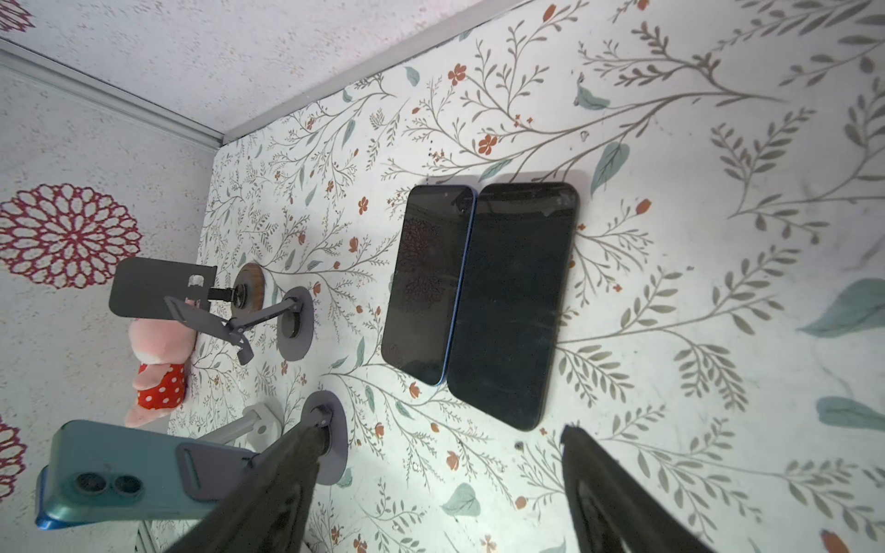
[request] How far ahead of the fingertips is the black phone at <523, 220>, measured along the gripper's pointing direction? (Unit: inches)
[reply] Looks like 5.3 inches.
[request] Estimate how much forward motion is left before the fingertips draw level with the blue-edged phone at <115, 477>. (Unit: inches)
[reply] 2.0 inches ahead.
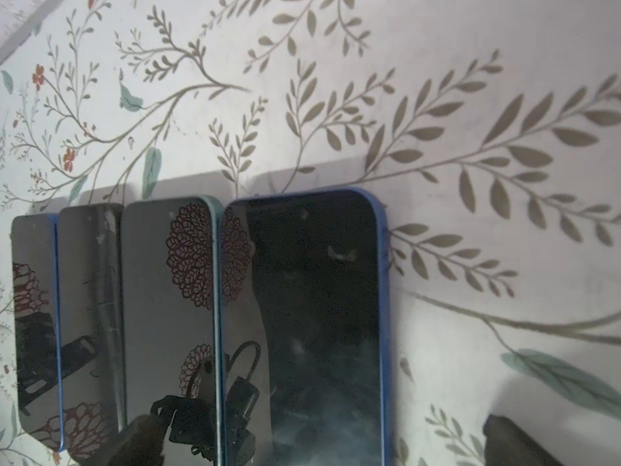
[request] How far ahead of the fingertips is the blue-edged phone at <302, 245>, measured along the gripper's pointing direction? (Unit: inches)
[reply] Looks like 1.8 inches.
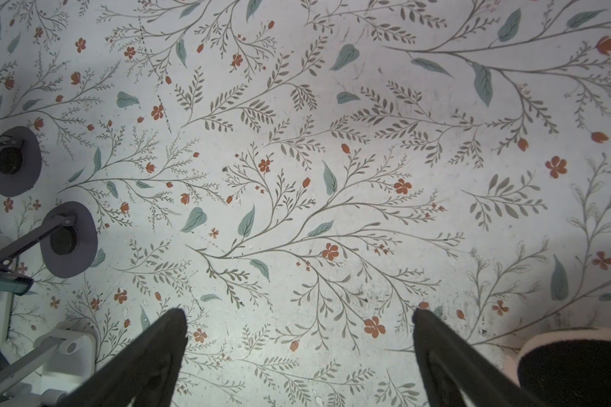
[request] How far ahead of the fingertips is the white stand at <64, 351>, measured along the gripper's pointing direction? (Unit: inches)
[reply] Looks like 3.7 inches.
